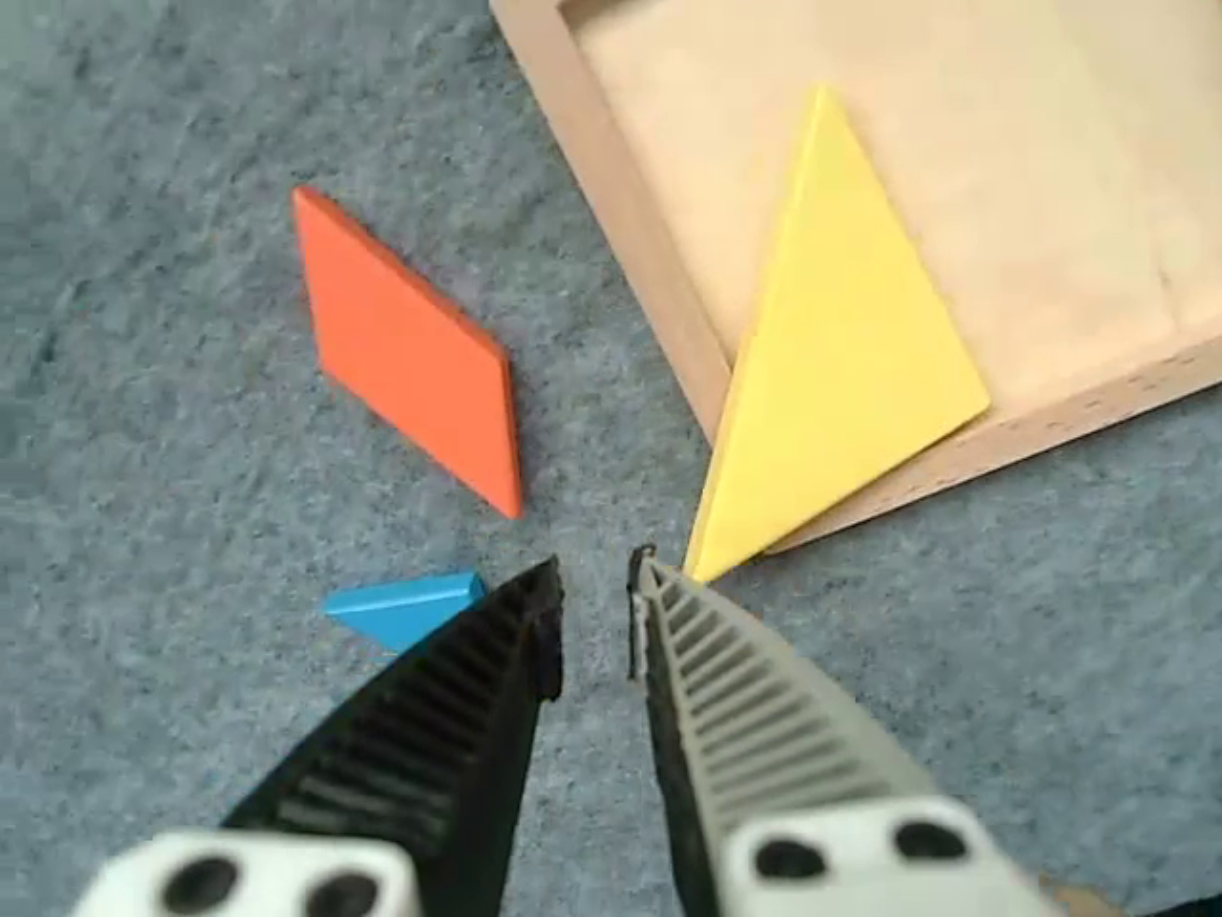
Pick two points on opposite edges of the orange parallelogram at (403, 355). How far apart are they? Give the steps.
Actual size ≈ 2.6 cm
Endpoints: (365, 401), (449, 300)
Size in pixels = √((449 − 365)² + (401 − 300)²) = 131 px
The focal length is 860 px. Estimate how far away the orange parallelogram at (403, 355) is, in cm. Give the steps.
Depth = focal length × actual size / size in pixels = 860 × 2.6 / 131 = 17.1 cm
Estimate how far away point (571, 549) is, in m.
0.188
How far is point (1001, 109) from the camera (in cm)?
15.1
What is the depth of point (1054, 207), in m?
0.157
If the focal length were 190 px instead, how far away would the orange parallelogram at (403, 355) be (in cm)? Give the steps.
Depth = focal length × actual size / size in pixels = 190 × 2.6 / 131 = 3.8 cm
